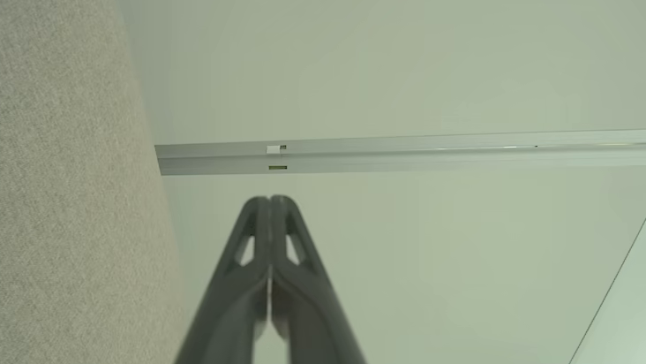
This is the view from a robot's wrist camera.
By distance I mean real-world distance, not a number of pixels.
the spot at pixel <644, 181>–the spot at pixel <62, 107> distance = 95.2 cm
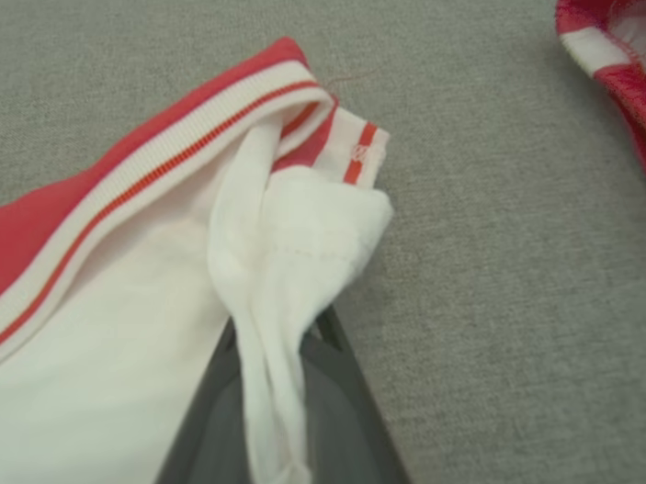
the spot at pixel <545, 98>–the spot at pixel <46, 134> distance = 18.7 cm
